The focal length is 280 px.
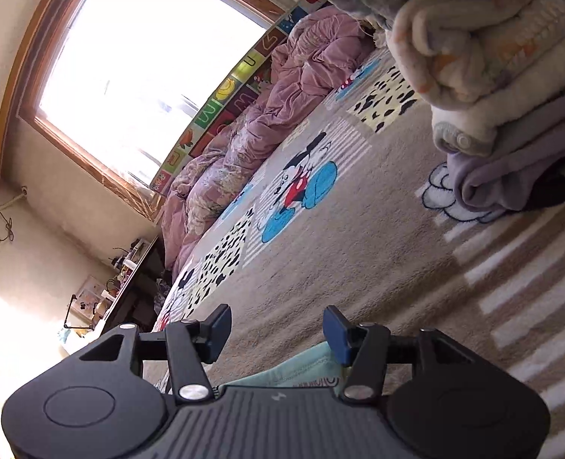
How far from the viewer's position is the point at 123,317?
1833 millimetres

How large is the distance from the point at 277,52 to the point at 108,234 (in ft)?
5.663

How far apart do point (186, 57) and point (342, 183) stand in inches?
58.79

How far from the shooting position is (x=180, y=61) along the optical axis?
1348 millimetres

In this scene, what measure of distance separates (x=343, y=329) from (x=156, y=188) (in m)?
1.730

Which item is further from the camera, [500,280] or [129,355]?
[500,280]

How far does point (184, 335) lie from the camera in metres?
0.084

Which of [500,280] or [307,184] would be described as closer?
[500,280]

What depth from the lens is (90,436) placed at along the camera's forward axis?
31mm

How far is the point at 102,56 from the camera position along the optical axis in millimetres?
1267

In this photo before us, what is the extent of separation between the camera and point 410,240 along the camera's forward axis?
0.198 m

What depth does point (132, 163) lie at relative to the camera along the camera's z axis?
163.5cm

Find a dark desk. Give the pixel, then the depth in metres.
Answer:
[129,287], 1.495 metres

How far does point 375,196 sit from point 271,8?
4.571 ft

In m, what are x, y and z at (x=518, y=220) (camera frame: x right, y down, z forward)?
(0.140, -0.008, 0.124)

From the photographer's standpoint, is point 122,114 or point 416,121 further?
point 122,114

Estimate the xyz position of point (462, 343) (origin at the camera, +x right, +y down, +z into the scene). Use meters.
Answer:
(0.094, 0.057, 0.115)

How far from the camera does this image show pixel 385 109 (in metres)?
0.403
